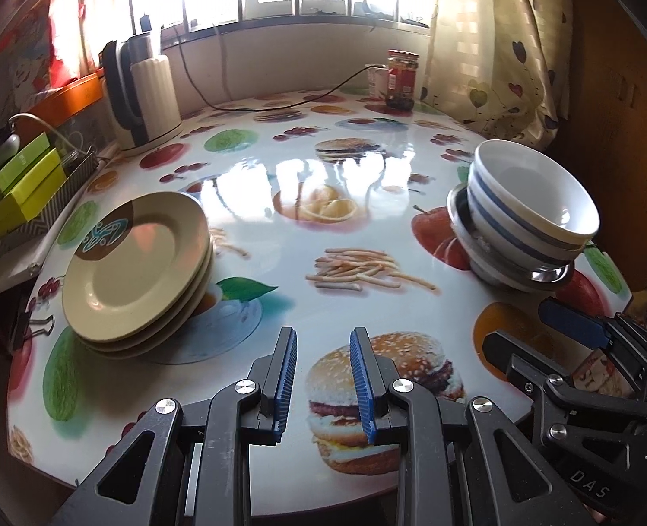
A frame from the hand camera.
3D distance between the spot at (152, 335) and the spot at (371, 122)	44 cm
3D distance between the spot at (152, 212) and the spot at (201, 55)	55 cm
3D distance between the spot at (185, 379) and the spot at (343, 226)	17 cm
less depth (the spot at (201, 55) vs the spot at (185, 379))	the spot at (185, 379)
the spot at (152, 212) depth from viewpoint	20 cm
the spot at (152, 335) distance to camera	14 cm
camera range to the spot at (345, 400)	13 cm
